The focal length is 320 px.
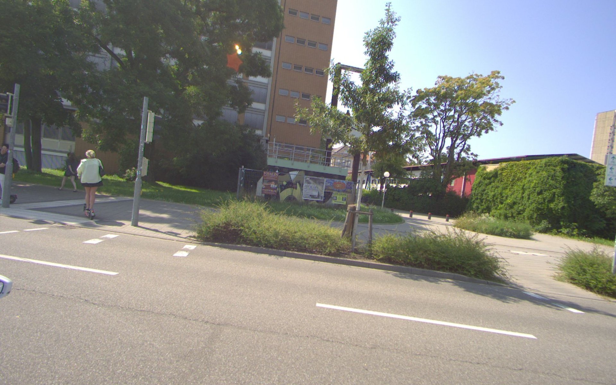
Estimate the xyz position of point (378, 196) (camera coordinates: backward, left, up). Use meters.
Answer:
(-46.88, -10.15, 0.62)

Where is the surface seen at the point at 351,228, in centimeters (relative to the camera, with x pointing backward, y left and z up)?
(-873, -116, -73)

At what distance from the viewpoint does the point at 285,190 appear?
1835 centimetres

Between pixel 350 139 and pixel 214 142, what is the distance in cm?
1191

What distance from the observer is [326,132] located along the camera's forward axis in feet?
26.1

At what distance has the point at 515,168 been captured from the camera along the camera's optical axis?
94.2 feet

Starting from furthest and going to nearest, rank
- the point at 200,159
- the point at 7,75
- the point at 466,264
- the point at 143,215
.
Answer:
1. the point at 200,159
2. the point at 7,75
3. the point at 143,215
4. the point at 466,264

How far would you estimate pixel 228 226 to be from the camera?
26.3 feet

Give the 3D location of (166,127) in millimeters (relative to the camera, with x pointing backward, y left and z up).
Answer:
(-17586, 7908, 3920)

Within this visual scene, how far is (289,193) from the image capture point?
18.4m

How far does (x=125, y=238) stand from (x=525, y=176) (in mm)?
30730

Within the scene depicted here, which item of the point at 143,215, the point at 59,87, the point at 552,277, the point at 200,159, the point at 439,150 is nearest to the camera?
the point at 552,277

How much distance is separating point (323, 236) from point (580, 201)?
1023 inches

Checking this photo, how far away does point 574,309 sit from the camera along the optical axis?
20.1 ft

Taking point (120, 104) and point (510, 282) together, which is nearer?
point (510, 282)

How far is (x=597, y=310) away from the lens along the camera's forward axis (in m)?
6.34

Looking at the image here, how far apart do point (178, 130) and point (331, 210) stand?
9.56 meters

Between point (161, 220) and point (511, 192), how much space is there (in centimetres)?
2937

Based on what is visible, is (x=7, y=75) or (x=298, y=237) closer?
(x=298, y=237)

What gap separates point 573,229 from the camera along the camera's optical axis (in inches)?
936

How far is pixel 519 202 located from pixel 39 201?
32.3 metres

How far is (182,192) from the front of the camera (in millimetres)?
18717

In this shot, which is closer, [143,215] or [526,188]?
[143,215]
